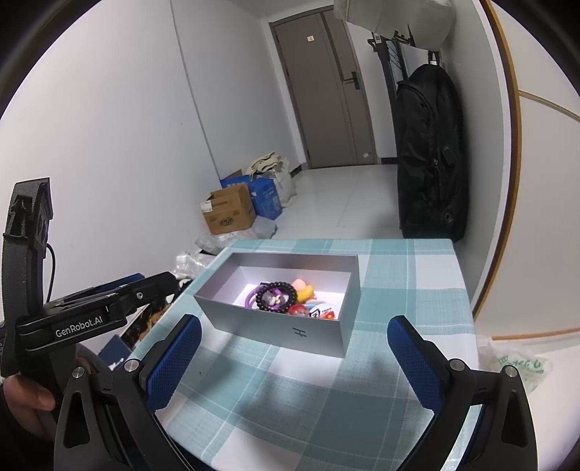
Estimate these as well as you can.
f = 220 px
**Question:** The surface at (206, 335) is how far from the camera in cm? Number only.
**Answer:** 27.3

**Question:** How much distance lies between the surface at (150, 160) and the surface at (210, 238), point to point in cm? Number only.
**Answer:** 57.2

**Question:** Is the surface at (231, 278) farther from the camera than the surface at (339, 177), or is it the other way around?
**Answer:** surface at (339, 177)

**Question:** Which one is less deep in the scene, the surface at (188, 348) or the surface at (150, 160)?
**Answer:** surface at (188, 348)

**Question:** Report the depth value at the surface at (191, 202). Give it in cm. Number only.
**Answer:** 120.5

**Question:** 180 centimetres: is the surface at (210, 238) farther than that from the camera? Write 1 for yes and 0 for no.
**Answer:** 0

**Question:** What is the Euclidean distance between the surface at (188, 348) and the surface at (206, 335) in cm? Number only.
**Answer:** 21.5

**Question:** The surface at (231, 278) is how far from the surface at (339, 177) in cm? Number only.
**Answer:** 199.7

